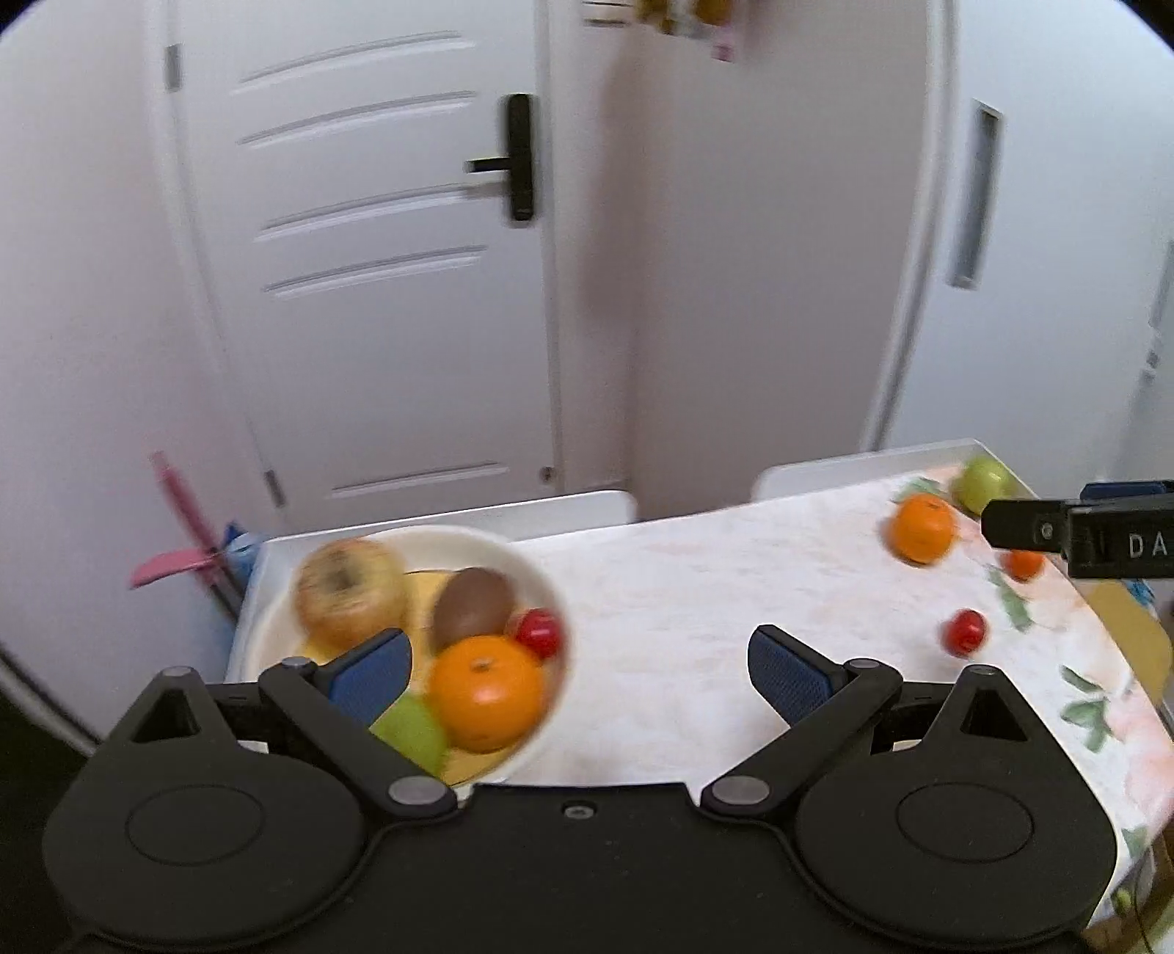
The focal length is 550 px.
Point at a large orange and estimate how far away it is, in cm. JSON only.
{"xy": [486, 680], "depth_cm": 25.5}
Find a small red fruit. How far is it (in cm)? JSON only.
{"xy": [540, 630], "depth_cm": 29.8}
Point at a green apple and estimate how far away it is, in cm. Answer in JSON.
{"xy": [984, 481], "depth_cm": 39.9}
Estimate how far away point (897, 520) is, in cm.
38.1
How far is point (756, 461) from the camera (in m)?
0.78
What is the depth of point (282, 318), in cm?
102.1
